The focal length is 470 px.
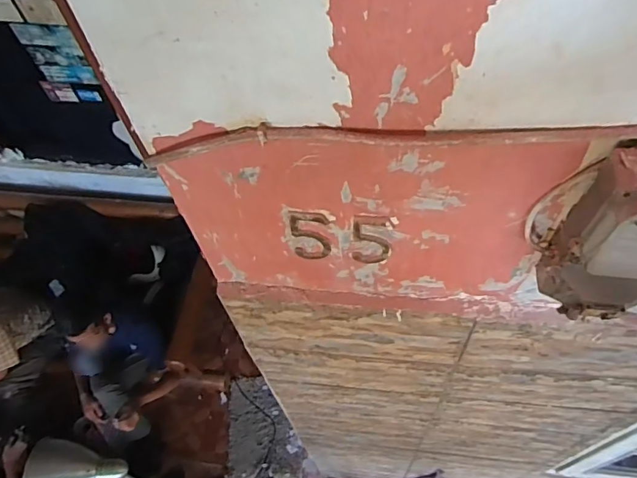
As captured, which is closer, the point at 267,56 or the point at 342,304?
the point at 267,56

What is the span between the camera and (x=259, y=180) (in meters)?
0.533

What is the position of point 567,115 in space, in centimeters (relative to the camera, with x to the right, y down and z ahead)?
(21.3, -10.5, 39.7)

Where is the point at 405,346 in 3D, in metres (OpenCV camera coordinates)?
(0.153, 0.191, 0.808)

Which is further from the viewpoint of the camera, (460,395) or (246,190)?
(460,395)

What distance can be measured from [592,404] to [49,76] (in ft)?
7.170

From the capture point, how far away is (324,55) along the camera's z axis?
39.3 cm

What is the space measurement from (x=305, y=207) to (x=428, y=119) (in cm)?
18.8

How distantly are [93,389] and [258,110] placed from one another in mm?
2090

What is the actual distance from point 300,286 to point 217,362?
217.5cm

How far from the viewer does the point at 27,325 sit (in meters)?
2.267

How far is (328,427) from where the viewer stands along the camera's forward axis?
1398 millimetres

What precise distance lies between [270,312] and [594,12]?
0.592 metres

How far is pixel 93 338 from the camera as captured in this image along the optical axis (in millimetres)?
1994

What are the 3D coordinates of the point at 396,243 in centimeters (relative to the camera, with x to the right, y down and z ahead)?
(9.9, 0.7, 58.9)

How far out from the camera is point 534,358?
0.768 metres

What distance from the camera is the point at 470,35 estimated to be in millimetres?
360

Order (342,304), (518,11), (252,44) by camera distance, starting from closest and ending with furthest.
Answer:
(518,11) → (252,44) → (342,304)

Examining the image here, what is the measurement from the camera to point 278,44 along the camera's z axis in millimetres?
394

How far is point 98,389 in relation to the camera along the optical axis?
216.8cm

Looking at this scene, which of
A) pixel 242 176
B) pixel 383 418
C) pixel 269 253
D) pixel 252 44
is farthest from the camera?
pixel 383 418

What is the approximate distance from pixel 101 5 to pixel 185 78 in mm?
79

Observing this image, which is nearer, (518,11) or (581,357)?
(518,11)
